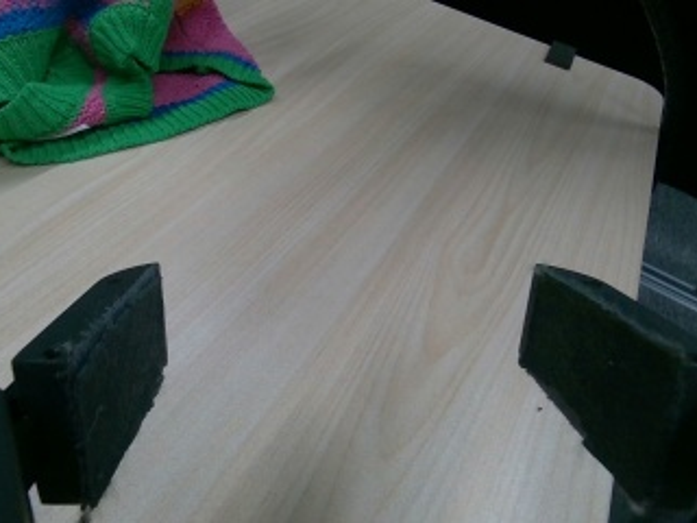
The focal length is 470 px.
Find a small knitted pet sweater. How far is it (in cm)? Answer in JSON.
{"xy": [64, 81], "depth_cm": 23.1}
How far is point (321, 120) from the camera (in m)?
0.27
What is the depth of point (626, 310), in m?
0.07
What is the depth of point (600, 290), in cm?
8.1
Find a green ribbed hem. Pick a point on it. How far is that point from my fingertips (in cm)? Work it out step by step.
Where the fingertips would meet: at (343, 293), depth ≈ 11.4 cm
Green ribbed hem: at (101, 140), depth ≈ 22.4 cm
Forward = object depth - fingertip depth = 22.4 - 11.4 = 11.0 cm
Right of the fingertips ≈ -10.6 cm
Down from the fingertips ≈ -6.5 cm
Straight-line distance = √(forward² + right² + down²) = √(11.0² + (-10.6)² + (-6.5)²) = 16.6 cm
